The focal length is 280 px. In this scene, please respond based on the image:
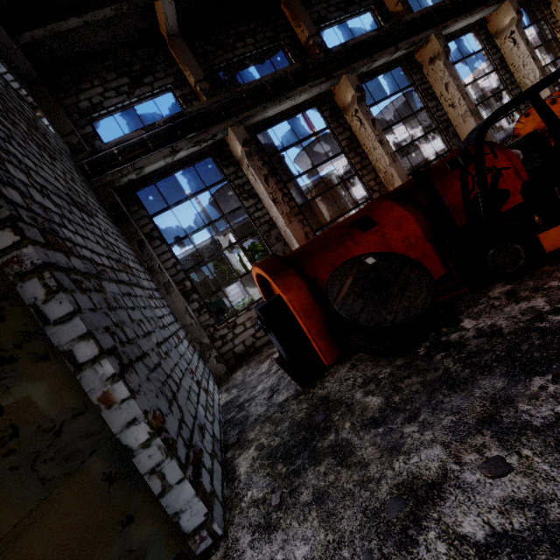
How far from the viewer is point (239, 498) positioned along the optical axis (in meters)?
3.33

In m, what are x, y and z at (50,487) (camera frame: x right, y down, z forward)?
(-1.72, 1.55, 2.09)

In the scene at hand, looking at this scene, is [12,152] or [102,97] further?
[102,97]

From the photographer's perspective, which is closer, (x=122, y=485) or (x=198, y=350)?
(x=122, y=485)

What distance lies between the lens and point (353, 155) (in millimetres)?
10648

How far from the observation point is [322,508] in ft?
8.55

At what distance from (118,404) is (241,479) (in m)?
1.96

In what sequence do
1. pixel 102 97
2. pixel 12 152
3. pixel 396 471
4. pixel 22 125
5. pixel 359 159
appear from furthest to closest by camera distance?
pixel 359 159
pixel 102 97
pixel 22 125
pixel 12 152
pixel 396 471

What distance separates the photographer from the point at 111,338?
10.1ft

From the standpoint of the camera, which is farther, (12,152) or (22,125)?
(22,125)

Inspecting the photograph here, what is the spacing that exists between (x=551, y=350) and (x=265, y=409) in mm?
4098

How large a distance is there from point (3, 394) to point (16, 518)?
84 cm

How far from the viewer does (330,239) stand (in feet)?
19.0

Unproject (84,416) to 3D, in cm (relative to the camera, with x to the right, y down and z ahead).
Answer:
(-176, 123, 253)

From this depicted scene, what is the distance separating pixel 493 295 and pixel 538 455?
2.87 meters

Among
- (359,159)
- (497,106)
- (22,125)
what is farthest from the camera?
(497,106)

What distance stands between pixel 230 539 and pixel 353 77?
12.3 meters

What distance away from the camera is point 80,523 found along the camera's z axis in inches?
84.0

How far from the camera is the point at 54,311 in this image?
263 cm

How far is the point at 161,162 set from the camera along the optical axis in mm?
8328

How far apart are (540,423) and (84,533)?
3.58 m

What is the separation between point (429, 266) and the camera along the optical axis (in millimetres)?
5789

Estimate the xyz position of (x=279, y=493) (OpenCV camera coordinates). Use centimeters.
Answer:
(0, 225, 294)
